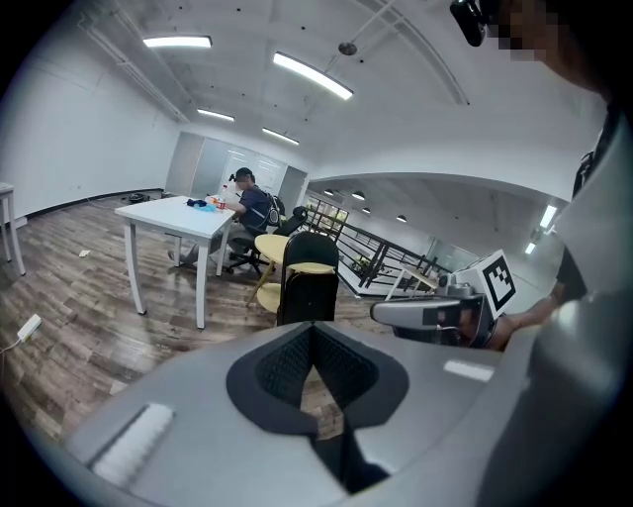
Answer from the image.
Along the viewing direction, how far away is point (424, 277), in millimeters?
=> 2067 millimeters
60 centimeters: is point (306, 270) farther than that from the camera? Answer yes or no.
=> Yes
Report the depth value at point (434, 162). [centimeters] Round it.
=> 155 centimeters
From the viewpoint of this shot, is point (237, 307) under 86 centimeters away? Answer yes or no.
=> No
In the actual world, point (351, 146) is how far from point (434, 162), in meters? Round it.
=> 2.70 meters
